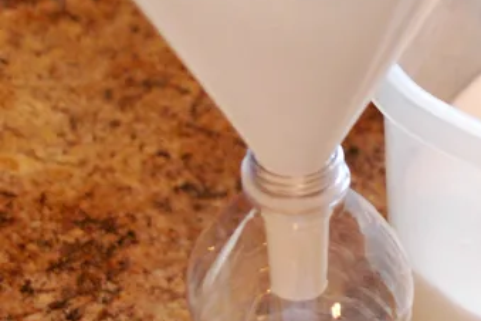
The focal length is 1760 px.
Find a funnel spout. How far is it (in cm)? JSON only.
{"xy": [297, 222], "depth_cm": 52.2}
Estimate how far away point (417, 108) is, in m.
0.55
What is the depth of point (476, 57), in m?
0.67
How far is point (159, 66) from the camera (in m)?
0.77
